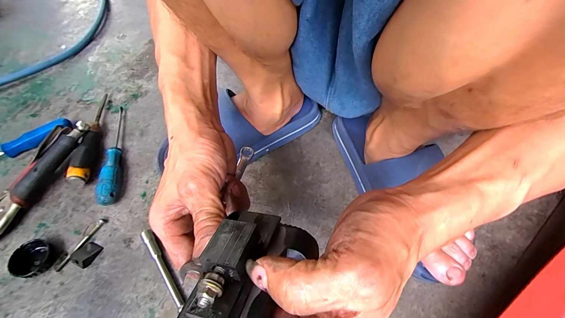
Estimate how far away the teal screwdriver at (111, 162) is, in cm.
44.4
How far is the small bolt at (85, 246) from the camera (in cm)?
36.7
